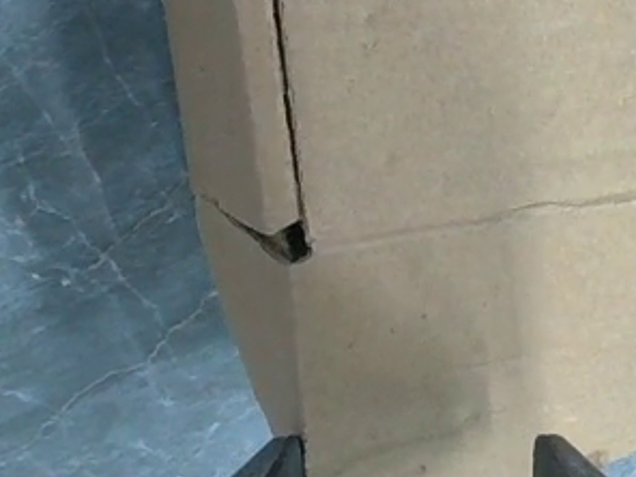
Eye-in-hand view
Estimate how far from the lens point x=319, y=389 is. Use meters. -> About 0.137 m.
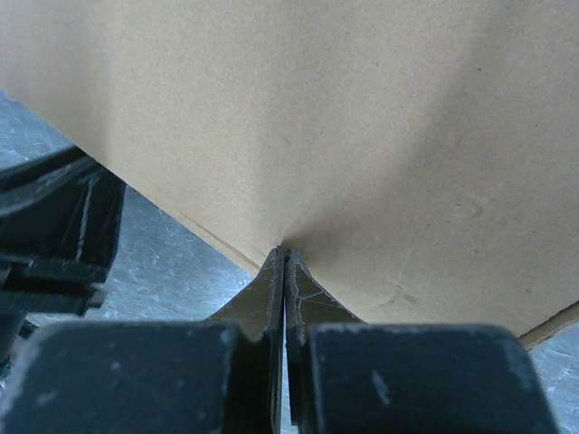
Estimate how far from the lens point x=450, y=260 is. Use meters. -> About 0.123 m.
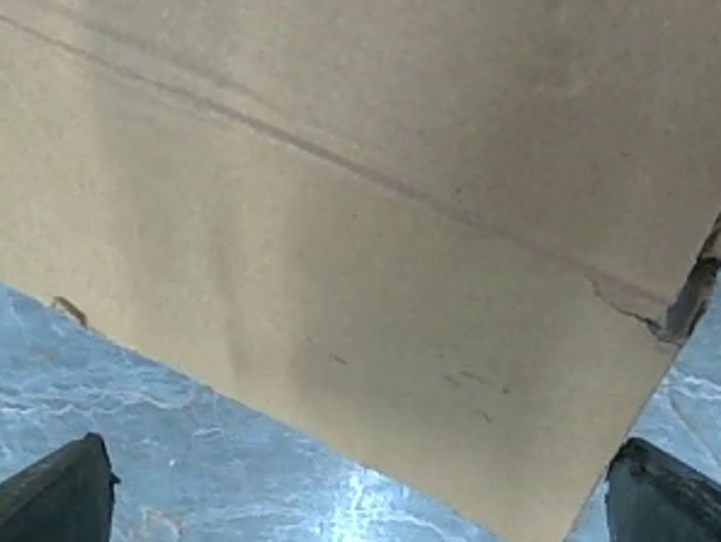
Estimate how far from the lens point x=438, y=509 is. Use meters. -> About 0.243 m.
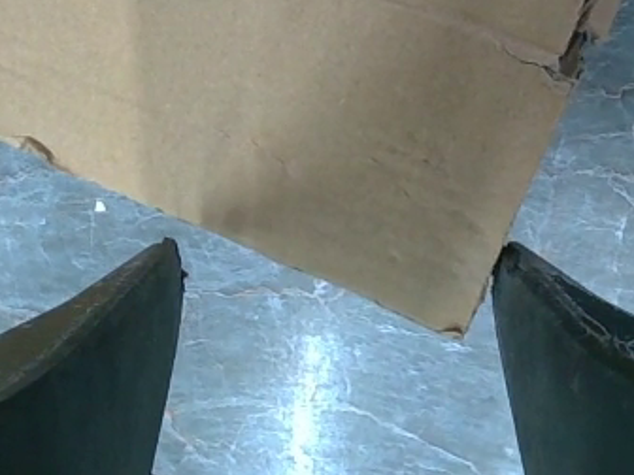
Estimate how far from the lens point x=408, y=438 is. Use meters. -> About 0.255 m.
